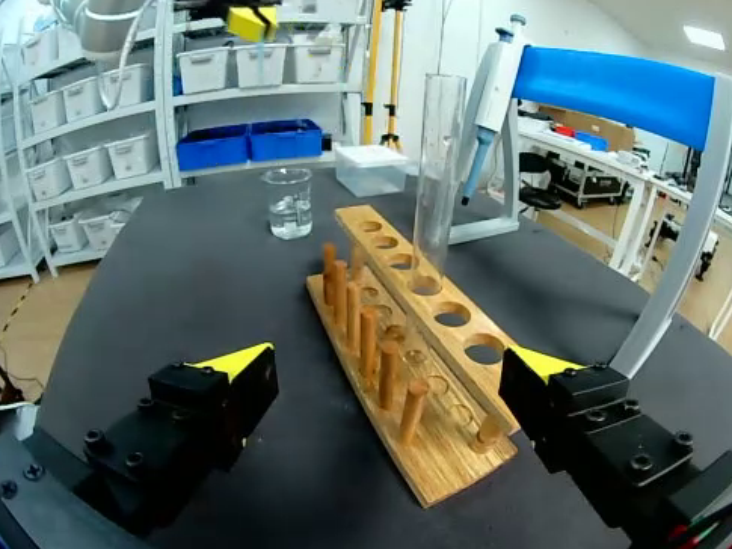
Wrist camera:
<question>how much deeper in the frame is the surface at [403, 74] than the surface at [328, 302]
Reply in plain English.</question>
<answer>The distance from the camera to the surface at [403, 74] exceeds that to the surface at [328, 302] by 185.0 cm.</answer>
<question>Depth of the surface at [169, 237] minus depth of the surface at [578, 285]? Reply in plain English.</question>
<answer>Compared with the surface at [578, 285], the surface at [169, 237] is farther from the lens by 9.2 cm.</answer>
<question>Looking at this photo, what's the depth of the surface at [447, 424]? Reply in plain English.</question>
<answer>From the viewpoint of this photo, the surface at [447, 424] is 18.8 cm away.</answer>
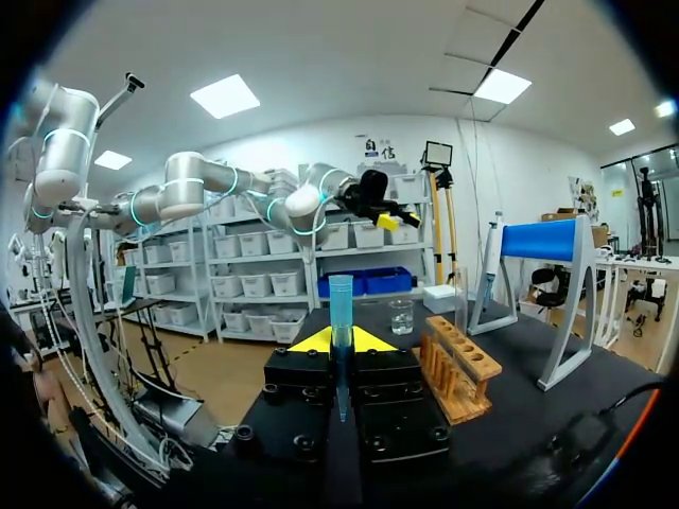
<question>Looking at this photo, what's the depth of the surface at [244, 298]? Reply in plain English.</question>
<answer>From the viewpoint of this photo, the surface at [244, 298] is 208.7 cm away.</answer>
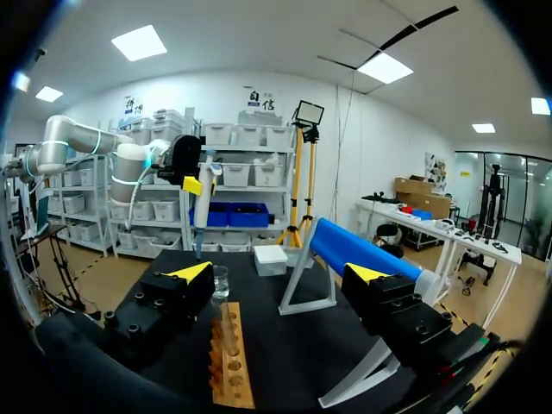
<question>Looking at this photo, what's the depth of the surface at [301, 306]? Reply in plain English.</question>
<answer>From the viewpoint of this photo, the surface at [301, 306] is 43.0 cm away.</answer>
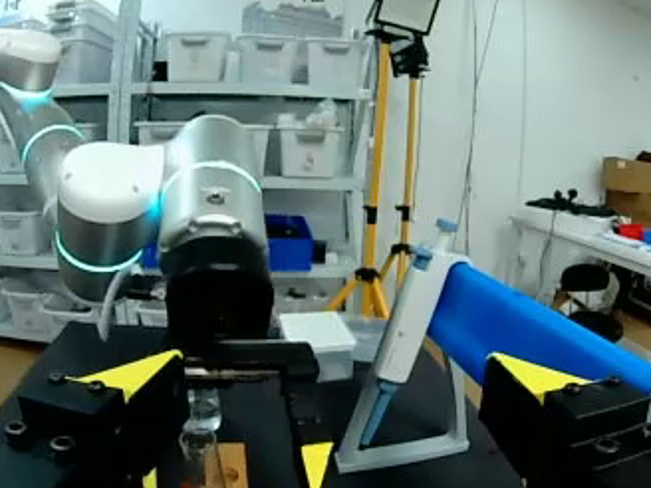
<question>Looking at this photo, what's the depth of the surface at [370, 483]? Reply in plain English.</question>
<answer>From the viewpoint of this photo, the surface at [370, 483] is 41.5 cm away.</answer>
